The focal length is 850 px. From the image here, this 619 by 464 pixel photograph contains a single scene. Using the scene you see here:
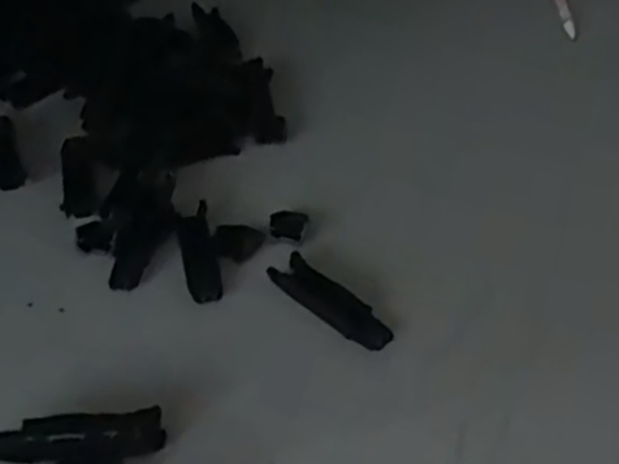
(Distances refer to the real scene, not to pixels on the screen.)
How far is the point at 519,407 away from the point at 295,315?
10.3 centimetres

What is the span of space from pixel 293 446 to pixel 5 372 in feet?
0.401

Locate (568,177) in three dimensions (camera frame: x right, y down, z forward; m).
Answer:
(0.318, -0.067, 1.029)

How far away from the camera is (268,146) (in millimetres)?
478

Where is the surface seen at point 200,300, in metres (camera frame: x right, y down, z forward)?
(-0.048, 0.031, 0.381)

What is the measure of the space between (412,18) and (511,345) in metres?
0.522

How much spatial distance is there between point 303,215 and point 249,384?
4.14 inches

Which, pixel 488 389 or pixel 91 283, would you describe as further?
pixel 91 283

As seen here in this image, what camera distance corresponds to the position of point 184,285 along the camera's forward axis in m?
0.389

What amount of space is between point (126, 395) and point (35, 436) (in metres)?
0.042

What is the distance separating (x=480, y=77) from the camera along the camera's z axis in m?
0.896

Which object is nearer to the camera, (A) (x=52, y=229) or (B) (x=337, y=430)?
(B) (x=337, y=430)

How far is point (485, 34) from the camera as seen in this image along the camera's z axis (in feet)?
2.787

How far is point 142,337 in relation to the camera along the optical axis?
368mm

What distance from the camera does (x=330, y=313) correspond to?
1.235 feet

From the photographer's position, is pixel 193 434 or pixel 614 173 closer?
pixel 193 434

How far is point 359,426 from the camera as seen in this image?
0.338 metres

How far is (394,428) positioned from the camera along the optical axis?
0.337m

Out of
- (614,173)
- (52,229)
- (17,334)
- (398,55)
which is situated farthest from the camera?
(614,173)

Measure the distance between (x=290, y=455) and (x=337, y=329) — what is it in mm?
66

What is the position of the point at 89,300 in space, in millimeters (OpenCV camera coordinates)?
(-98, 31, 384)

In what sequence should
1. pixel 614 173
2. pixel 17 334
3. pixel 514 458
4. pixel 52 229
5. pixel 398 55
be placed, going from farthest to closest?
pixel 614 173 > pixel 398 55 > pixel 52 229 > pixel 17 334 > pixel 514 458

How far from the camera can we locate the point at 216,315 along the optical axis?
37.5 centimetres
